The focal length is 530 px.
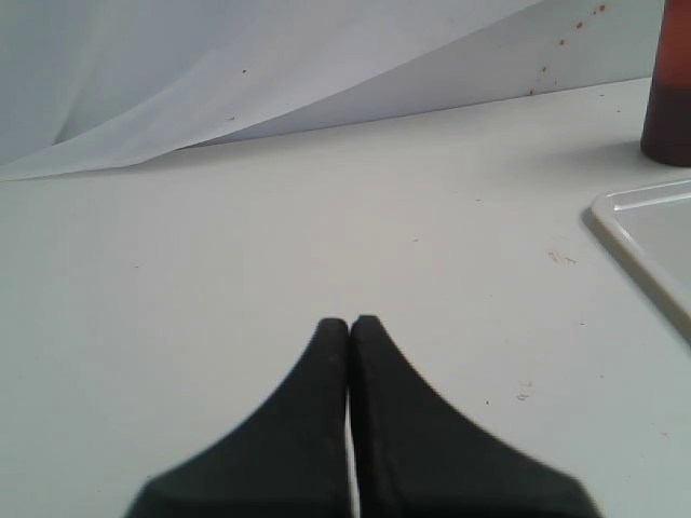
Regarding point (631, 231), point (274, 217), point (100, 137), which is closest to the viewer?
point (631, 231)

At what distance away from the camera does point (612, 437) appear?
0.28m

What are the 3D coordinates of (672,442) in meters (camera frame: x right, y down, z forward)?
(0.169, 0.107, 0.277)

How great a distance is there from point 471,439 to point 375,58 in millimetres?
565

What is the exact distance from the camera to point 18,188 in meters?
0.66

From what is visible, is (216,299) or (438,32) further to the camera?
(438,32)

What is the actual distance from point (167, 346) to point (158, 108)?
0.33m

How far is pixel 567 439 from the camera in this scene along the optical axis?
0.29 meters

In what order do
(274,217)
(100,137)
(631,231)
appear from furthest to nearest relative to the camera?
(100,137) > (274,217) > (631,231)

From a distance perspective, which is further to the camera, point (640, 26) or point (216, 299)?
point (640, 26)

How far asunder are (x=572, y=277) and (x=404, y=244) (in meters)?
0.13

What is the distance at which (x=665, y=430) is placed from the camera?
28.3 centimetres

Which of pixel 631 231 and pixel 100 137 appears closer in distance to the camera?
pixel 631 231

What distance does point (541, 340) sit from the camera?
345mm

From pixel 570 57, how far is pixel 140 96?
50.5 cm

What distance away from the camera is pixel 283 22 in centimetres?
56.1

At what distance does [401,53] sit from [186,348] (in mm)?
388

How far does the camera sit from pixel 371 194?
20.70 inches

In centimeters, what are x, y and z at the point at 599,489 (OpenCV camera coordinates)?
(12.5, 12.5, 26.3)

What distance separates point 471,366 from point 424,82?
409 mm

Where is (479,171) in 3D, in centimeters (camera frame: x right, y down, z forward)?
(13.7, -6.4, 53.6)

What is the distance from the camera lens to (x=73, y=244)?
1.733 ft

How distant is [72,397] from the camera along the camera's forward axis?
0.36m
